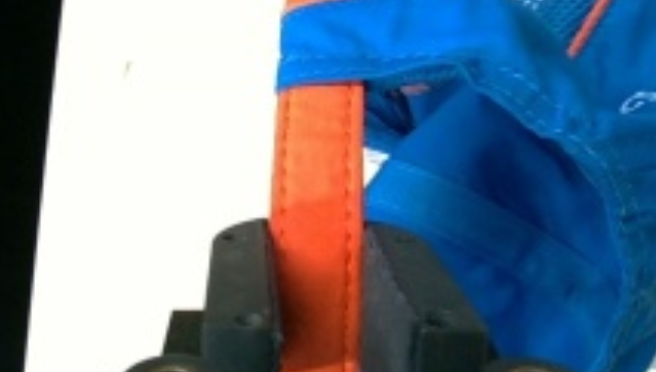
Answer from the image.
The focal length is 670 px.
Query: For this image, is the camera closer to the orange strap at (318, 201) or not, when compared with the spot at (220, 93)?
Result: Yes
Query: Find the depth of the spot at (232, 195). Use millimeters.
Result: 447 millimeters or so.
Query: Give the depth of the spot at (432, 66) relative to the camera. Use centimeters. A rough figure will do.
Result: It's about 11 centimeters away.
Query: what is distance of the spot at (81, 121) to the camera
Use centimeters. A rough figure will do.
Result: Depth: 56 centimeters.
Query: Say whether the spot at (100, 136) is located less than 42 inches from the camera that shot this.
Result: Yes
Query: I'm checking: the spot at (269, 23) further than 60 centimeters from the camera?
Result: No
